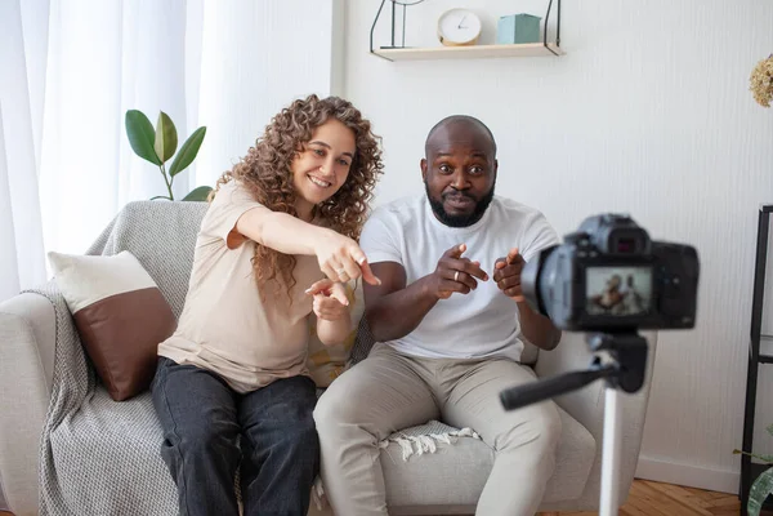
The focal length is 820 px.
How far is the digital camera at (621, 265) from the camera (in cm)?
85.7
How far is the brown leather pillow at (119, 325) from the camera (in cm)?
190.6
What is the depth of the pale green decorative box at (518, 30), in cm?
249.6
